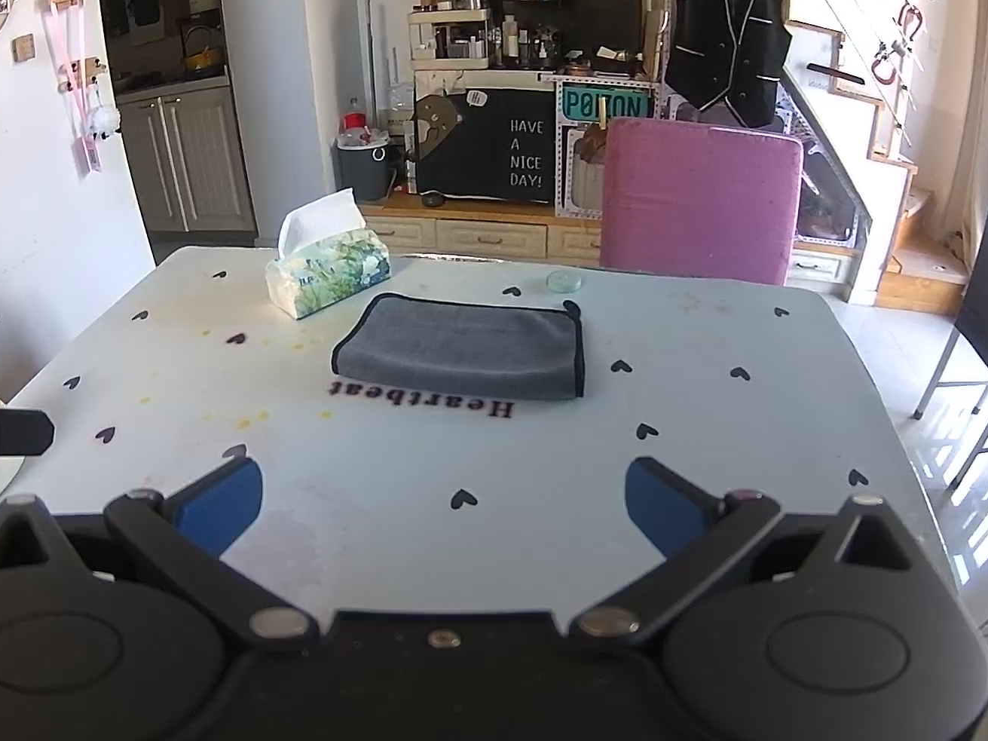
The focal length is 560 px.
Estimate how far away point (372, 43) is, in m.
2.52
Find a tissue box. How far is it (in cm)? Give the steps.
Pixel: (342, 264)
Edges: (270, 297), (384, 245)
Size in pixels = √((384 - 270)² + (297 - 245)²) = 125 px
Actual size ≈ 19.3 cm
Depth = focal length · actual size / size in pixels = 560 · 19.3 / 125 = 86.5 cm
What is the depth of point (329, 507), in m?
0.52
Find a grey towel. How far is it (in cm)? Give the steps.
Pixel: (434, 346)
Edges: (341, 342), (582, 352)
Size in pixels = √((582 - 341)² + (352 - 342)²) = 241 px
Actual size ≈ 30.2 cm
Depth = focal length · actual size / size in pixels = 560 · 30.2 / 241 = 70.2 cm
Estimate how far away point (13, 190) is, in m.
0.99
